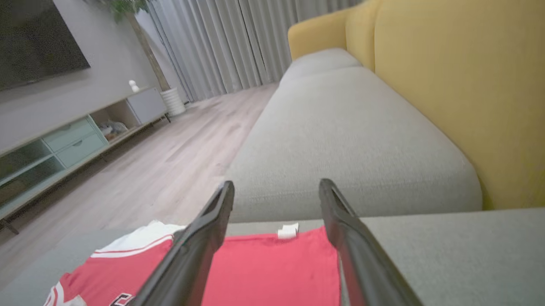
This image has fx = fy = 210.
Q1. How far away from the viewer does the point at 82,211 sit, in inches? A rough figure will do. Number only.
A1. 52

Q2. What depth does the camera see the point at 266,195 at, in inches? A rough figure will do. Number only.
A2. 18

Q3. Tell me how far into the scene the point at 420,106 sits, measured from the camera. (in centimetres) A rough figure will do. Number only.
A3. 66

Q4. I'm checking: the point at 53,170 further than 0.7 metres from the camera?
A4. yes

